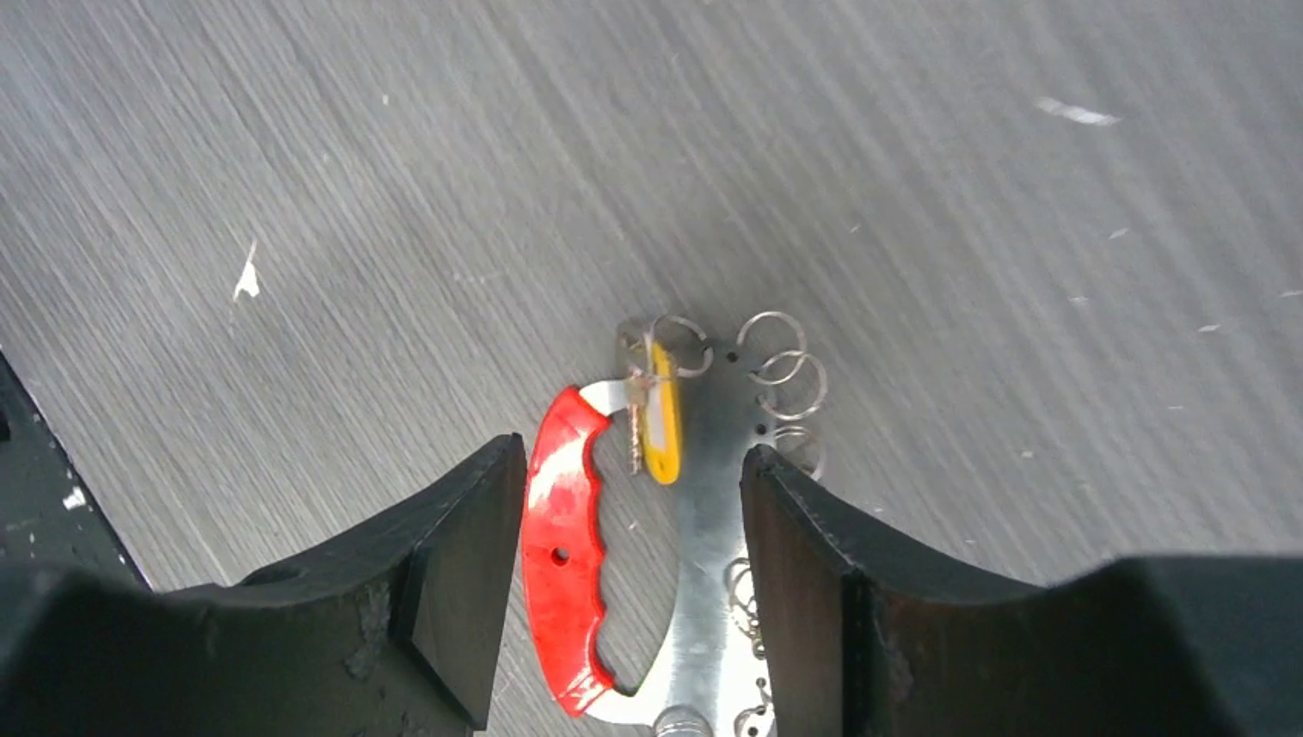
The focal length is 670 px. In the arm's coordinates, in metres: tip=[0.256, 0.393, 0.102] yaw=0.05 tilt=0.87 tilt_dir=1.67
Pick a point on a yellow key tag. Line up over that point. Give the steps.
Yellow key tag: at (663, 418)
Going straight down, the gripper lands at: (646, 431)
Gap right in the picture ≈ 0.006 m
Gap up in the picture ≈ 0.005 m
Picture right, in the arm's axes = (cos(yaw), sin(yaw)) = (cos(0.05), sin(0.05)) = (0.999, 0.050)
Picture up, in the arm's axes = (-sin(yaw), cos(yaw)) = (-0.050, 0.999)
Move = gap right * picture right + gap up * picture up = 0.006 * (0.999, 0.050) + 0.005 * (-0.050, 0.999) = (0.006, 0.005) m
Goal = tip + move = (0.256, 0.393) + (0.006, 0.005) = (0.262, 0.398) m
Distance to move = sqrt(0.006^2 + 0.005^2) = 0.008 m
Lined up to begin with (within 0.02 m)? 0.008 < 0.02, so yes
